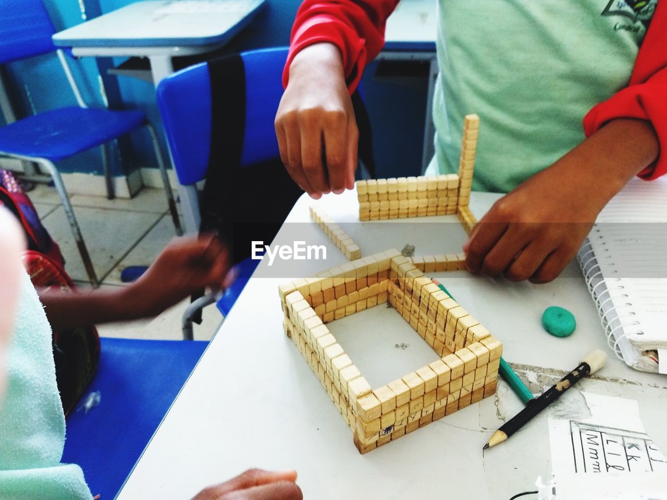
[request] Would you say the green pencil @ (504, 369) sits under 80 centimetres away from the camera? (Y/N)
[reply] Y
